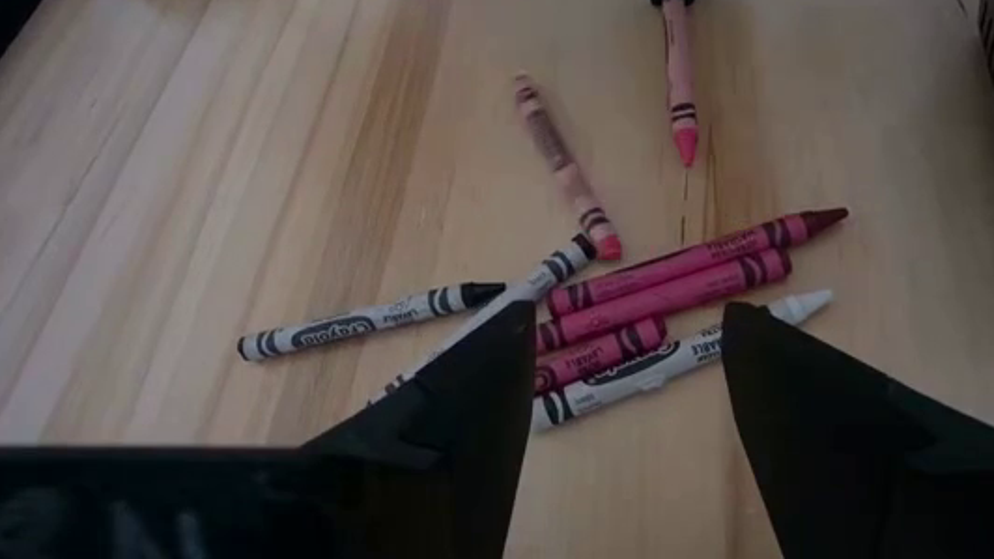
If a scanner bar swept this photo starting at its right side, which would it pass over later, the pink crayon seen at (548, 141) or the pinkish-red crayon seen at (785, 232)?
the pink crayon

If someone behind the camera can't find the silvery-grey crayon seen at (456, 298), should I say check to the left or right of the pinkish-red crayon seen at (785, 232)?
left

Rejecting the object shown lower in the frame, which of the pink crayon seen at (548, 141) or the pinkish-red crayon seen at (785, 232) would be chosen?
the pink crayon

